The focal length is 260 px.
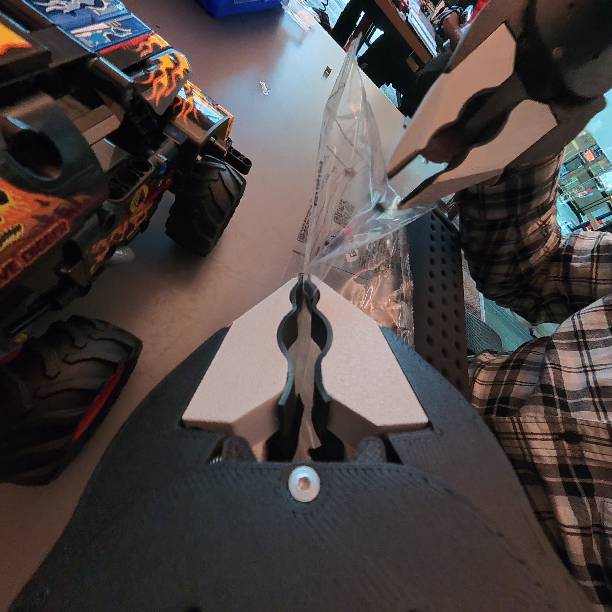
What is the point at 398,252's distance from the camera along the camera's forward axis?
0.254 meters

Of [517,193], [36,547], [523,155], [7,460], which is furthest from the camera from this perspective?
[517,193]

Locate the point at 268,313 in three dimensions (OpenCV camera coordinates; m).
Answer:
(-0.015, 0.003, 0.103)

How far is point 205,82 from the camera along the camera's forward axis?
235mm

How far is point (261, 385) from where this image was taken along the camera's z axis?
7.3 centimetres

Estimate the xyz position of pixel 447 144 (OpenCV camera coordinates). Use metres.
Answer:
(0.112, -0.127, 0.202)

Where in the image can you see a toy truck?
[99,149]

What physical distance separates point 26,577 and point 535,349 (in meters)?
0.467

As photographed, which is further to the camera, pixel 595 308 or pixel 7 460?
pixel 595 308

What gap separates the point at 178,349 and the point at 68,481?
68 mm

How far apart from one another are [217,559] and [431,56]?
63.92 inches

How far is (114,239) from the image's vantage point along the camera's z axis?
0.286ft

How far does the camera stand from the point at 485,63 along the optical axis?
14.8cm

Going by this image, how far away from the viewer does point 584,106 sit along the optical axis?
0.155 metres

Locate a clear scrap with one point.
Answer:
(265, 87)

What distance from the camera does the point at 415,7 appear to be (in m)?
1.268

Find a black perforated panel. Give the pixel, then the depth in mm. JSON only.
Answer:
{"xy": [433, 282], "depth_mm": 288}

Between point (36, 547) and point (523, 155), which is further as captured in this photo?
point (523, 155)

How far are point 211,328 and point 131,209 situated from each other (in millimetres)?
87

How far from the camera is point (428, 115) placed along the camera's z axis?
0.495ft

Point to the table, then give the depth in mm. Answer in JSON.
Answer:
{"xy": [272, 138], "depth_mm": 258}
